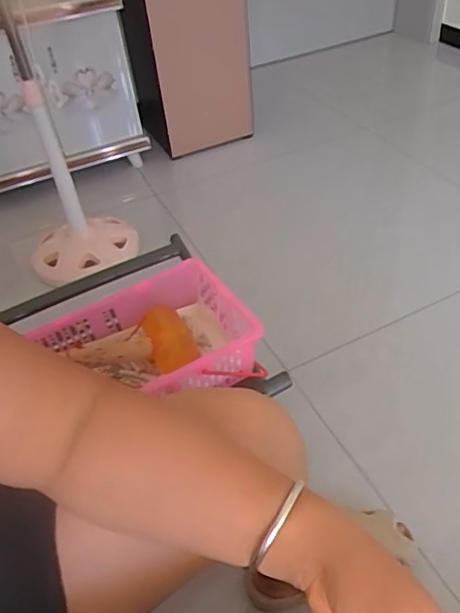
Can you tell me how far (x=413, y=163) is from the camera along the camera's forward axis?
1.510 meters

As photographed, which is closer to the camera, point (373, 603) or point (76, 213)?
point (373, 603)

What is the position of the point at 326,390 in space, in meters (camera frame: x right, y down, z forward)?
(0.191, 0.166, 1.038)

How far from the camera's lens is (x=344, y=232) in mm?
1450

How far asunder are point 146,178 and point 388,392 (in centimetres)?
105.8

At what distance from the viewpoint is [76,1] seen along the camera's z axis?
1.293 meters

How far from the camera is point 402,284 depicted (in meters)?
1.265

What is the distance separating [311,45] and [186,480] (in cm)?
255.1

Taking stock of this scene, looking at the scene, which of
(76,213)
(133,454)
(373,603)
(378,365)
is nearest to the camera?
(373,603)

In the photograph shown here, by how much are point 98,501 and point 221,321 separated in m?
0.441

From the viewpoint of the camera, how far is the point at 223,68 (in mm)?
1564

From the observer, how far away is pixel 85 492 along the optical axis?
0.381 metres

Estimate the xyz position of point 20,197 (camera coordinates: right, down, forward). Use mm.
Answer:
(-608, -317, 1524)

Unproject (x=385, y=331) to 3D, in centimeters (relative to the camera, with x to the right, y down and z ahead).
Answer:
(33.9, 5.5, 113.5)

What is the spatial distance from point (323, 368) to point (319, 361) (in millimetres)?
17

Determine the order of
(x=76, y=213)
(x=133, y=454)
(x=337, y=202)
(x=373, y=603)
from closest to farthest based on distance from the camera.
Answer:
(x=373, y=603)
(x=133, y=454)
(x=76, y=213)
(x=337, y=202)

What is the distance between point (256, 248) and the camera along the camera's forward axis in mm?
1486

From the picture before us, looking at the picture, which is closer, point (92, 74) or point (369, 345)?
point (369, 345)

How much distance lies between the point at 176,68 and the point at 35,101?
1.870ft

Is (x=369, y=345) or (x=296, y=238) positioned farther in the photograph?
(x=296, y=238)

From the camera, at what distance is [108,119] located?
1.550 m

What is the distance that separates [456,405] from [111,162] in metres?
1.266

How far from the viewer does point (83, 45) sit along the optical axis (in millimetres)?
1396
